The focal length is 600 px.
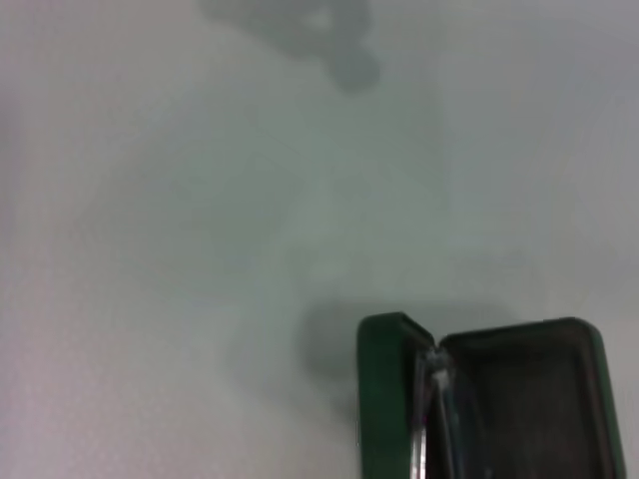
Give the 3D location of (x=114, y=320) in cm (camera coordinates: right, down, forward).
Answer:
(-8.7, 3.3, 25.0)

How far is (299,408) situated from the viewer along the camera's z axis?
261mm

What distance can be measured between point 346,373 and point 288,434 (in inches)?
1.47

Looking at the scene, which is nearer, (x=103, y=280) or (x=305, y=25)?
(x=103, y=280)

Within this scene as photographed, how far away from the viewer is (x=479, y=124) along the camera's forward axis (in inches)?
13.49

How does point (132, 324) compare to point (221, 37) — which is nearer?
point (132, 324)

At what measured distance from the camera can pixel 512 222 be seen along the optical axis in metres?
0.33

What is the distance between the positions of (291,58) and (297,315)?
13.8 cm

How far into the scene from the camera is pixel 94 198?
0.865 ft

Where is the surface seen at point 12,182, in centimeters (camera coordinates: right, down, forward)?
(-13.1, -2.5, 25.5)

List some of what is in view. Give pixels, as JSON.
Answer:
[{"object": "clear glasses", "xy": [437, 418]}, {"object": "case", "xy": [480, 399]}]

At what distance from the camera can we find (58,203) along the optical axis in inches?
10.17

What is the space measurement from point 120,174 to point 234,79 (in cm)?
7.6

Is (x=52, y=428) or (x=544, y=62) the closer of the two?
(x=52, y=428)

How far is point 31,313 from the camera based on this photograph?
24.1 centimetres

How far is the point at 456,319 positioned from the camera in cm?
29.8

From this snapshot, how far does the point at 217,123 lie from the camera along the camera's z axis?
294 mm

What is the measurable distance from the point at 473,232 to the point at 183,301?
153 mm
